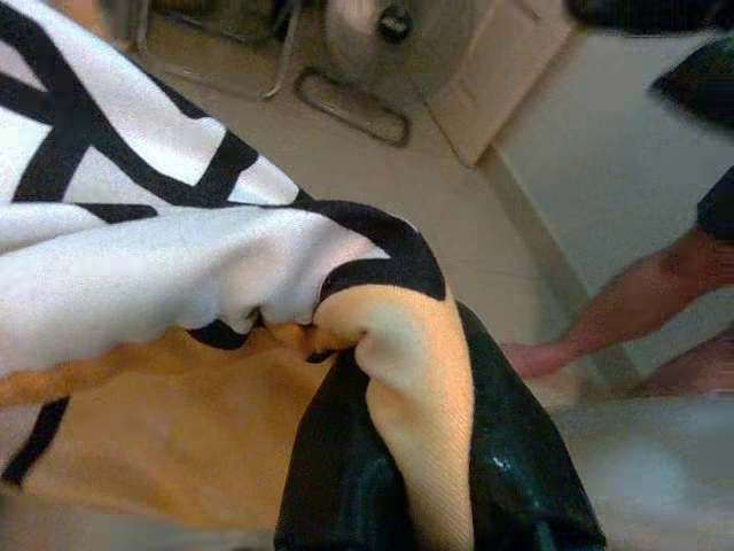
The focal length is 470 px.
Point (122, 256) is how far from the camera? 0.063 metres.
For this image, determine the depth of point (40, 57). 0.082 metres.
Please identify which of point (180, 137) and point (377, 357) is nearest the camera. Point (377, 357).
